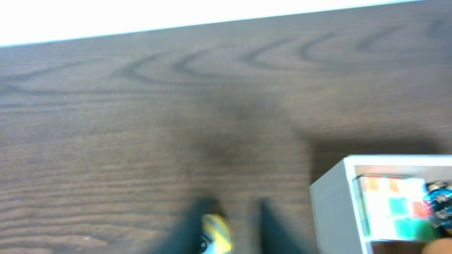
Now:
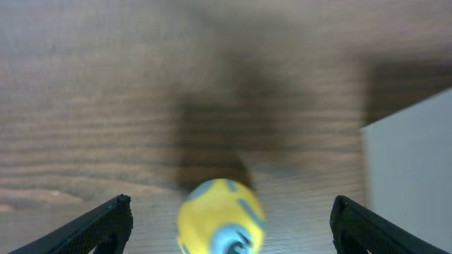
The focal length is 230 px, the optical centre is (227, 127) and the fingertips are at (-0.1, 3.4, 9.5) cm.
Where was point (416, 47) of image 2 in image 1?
[342, 130]
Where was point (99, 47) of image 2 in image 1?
[126, 127]
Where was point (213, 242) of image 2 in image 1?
out of view
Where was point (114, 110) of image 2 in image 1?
[135, 174]
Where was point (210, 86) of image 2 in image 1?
[204, 156]
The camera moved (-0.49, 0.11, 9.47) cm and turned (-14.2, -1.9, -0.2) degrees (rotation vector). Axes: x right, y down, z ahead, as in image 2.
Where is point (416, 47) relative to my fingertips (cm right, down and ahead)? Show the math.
Same point in image 1: (342, 130)
Lens distortion: small
Without the rotation = (342, 130) rotated by (14.2, 1.9, 0.2) degrees = (355, 72)
Disparity in x = 355 - 416 = -61 px
Pixels from centre = 355 - 227 = 128 px
Depth = (focal length * move right - pixels from centre * move ahead) / disparity = (230 * (-0.49) - 128 * 9.47) / (-61) = (-112.7 - 1212.16) / (-61) = -1324.86 / (-61) = 21.7 cm
Right of the camera ~ 18.1 cm
Down from the camera ~ -7.6 cm
From the fingertips = (right, down, depth) - fingertips = (18.1, -7.6, 21.7) - (-0.1, 3.4, 9.5) = (18.2, -11.0, 12.2) cm
Between the fingers? no
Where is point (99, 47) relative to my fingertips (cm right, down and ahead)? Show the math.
Same point in image 1: (126, 127)
Lens distortion: small
Without the rotation = (126, 127) rotated by (14.2, 1.9, 0.2) degrees = (132, 69)
Disparity in x = 132 - 99 = 33 px
Pixels from centre = 132 - 227 = -95 px
Depth = (focal length * move right - pixels from centre * move ahead) / disparity = (230 * (-0.49) - (-95) * 9.47) / 33 = (-112.7 - (-899.65)) / 33 = 786.95 / 33 = 23.8 cm
Right of the camera ~ -13.5 cm
Down from the camera ~ -8.4 cm
From the fingertips = (right, down, depth) - fingertips = (-13.5, -8.4, 23.8) - (-0.1, 3.4, 9.5) = (-13.4, -11.8, 14.3) cm
Between the fingers? no
